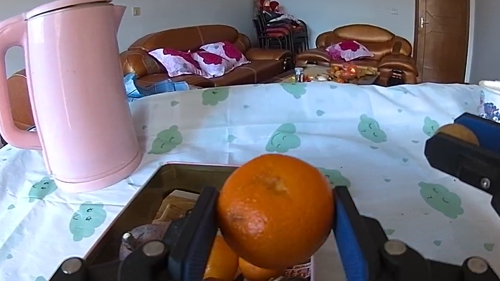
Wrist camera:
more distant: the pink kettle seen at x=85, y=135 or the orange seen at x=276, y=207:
The pink kettle
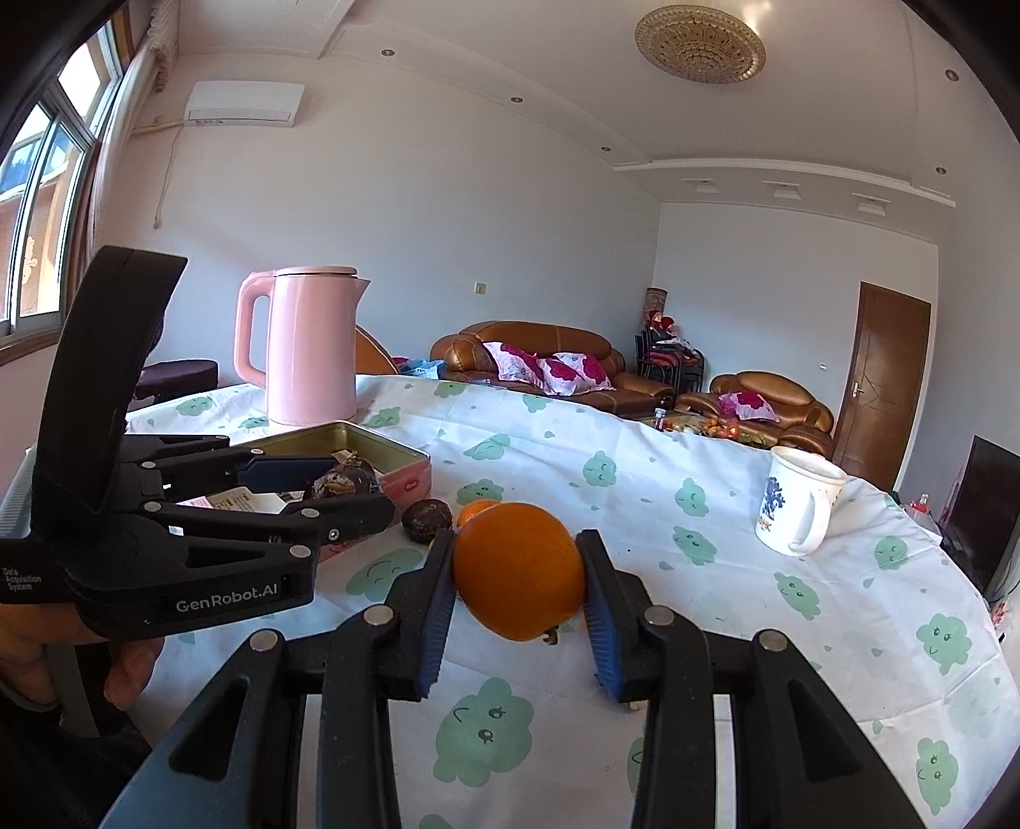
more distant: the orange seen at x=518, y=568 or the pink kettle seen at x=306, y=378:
The pink kettle
